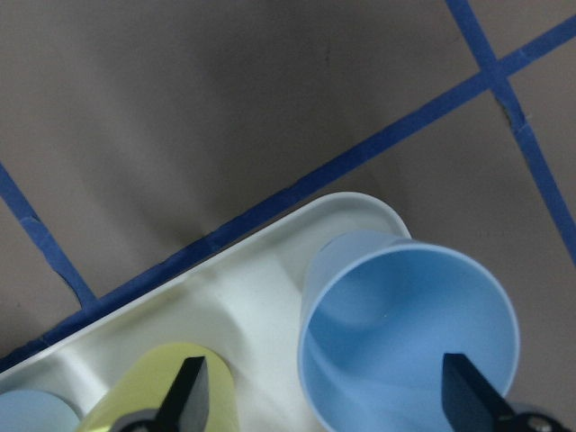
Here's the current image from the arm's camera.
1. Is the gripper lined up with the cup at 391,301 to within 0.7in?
nope
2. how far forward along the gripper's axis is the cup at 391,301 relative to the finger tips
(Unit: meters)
0.063m.
